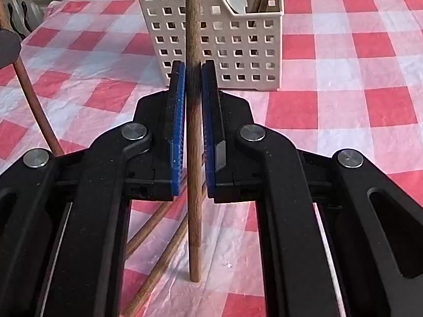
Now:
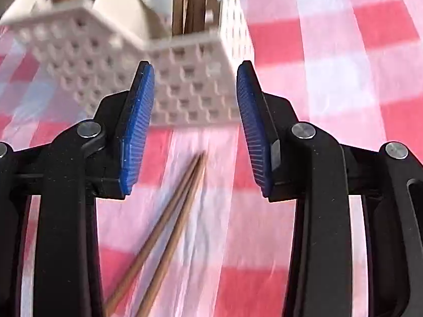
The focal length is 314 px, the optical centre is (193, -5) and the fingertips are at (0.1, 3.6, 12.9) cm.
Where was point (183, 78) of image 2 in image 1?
[248, 43]
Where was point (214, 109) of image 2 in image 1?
[259, 73]
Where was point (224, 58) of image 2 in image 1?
[277, 34]
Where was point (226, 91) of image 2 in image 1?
[272, 59]
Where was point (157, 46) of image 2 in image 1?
[240, 17]
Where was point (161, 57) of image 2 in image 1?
[240, 25]
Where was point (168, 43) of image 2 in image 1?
[247, 16]
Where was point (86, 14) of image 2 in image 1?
out of view
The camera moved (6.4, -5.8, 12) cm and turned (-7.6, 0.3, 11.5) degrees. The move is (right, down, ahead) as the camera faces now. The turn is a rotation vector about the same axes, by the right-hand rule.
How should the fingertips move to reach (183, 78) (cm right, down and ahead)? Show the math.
Match in image 1: (248, 43)
Lens distortion: small
Corrected for the turn = (248, 43) rotated by (7.6, -0.3, -11.5) degrees = (250, -10)
Parallax in y = -10 - 78 = -88 px
Pixels from centre = -10 - (-5) = -5 px
Depth = (focal length * move down - pixels from centre * move ahead) / parallax = (314 * (-5.8) - (-5) * 12) / (-88) = (-1821.2 - (-60)) / (-88) = -1761.2 / (-88) = 20.0 cm
Right of the camera = (x - centre x) * depth / focal length = (183 - 193) * 20.0 / 314 = -0.6 cm
Down from the camera = (y - centre y) * depth / focal length = (78 - (-5)) * 20.0 / 314 = 5.3 cm
From the fingertips = (right, down, depth) - fingertips = (-0.6, 5.3, 20.0) - (0.1, 3.6, 12.9) = (-0.7, 1.7, 7.1) cm
If I closed now, would that point be between the fingertips? no
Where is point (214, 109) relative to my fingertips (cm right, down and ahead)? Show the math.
Match in image 1: (259, 73)
Lens distortion: small
Corrected for the turn = (259, 73) rotated by (7.6, -0.3, -11.5) degrees = (266, 16)
Parallax in y = 16 - 109 = -93 px
Pixels from centre = 16 - (-5) = 21 px
Depth = (focal length * move down - pixels from centre * move ahead) / parallax = (314 * (-5.8) - 21 * 12) / (-93) = (-1821.2 - 252) / (-93) = -2073.2 / (-93) = 22.3 cm
Right of the camera ~ 1.6 cm
Down from the camera ~ 8.5 cm
From the fingertips = (right, down, depth) - fingertips = (1.6, 8.5, 22.3) - (0.1, 3.6, 12.9) = (1.5, 4.9, 9.4) cm
If I closed now, would that point be between the fingertips? no
